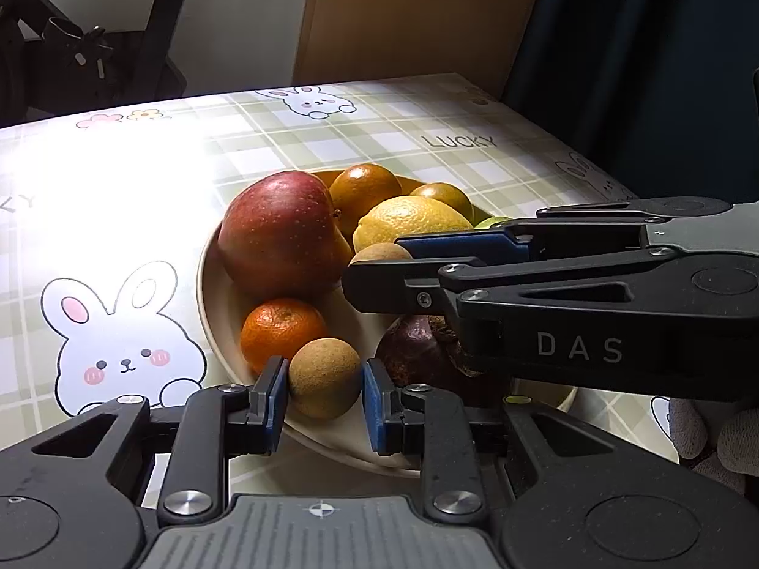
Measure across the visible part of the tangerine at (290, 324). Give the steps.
Actual size ≈ 3.6 cm
Endpoints: (239, 348), (319, 312)
Apparent size = sqrt((319 - 239)^2 + (348 - 312)^2) = 88 px
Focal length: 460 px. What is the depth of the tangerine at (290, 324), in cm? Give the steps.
Distance from the camera = focal length * actual size / apparent size = 460 * 3.6 / 88 = 18.8 cm
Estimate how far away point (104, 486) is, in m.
0.060
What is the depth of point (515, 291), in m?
0.110
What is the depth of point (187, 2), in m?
1.060
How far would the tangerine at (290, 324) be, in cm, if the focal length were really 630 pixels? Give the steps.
Distance from the camera = focal length * actual size / apparent size = 630 * 3.6 / 88 = 25.8 cm
